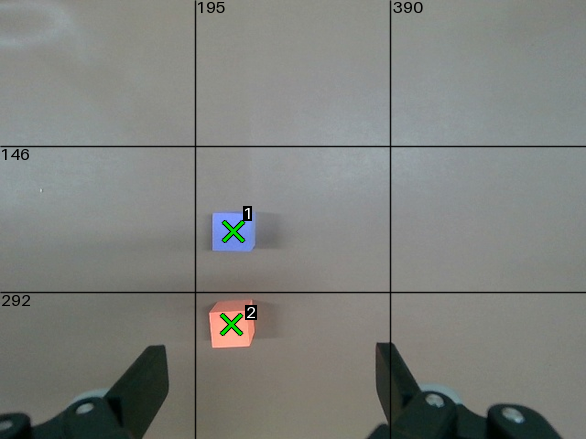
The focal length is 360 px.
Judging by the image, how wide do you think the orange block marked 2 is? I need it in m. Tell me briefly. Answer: roughly 0.073m
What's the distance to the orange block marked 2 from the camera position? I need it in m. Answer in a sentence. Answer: Its depth is about 0.572m.
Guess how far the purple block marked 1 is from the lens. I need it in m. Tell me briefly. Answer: Roughly 0.553m.
